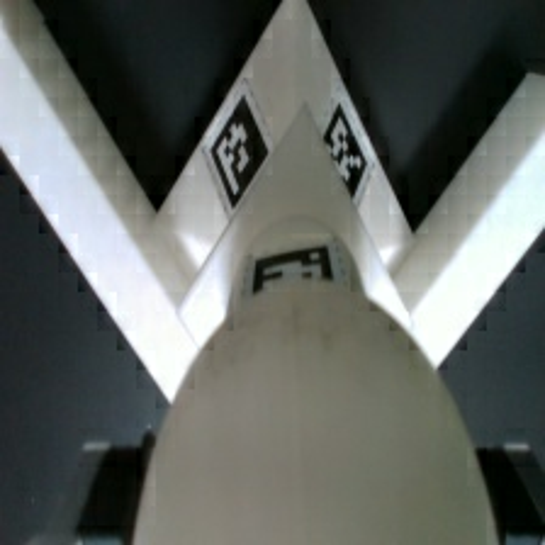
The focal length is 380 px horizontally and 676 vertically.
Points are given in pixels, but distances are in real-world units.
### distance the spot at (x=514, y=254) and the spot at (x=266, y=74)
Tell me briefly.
It's about 11.2 cm.

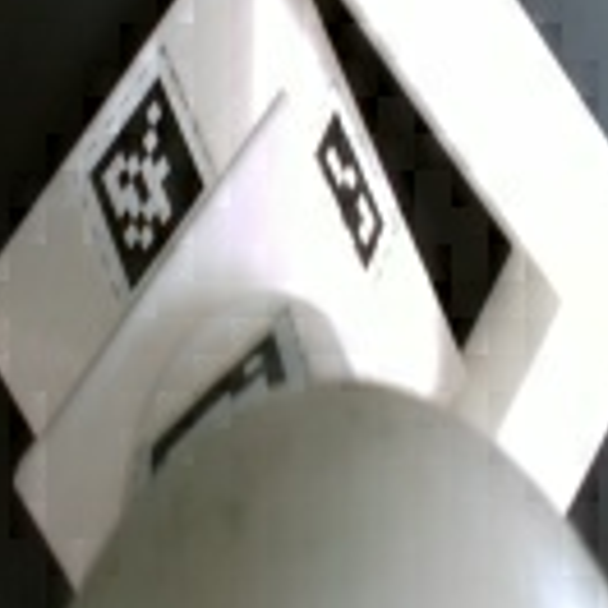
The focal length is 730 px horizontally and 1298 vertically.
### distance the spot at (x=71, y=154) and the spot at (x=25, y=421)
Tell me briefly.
It's about 4.3 cm.

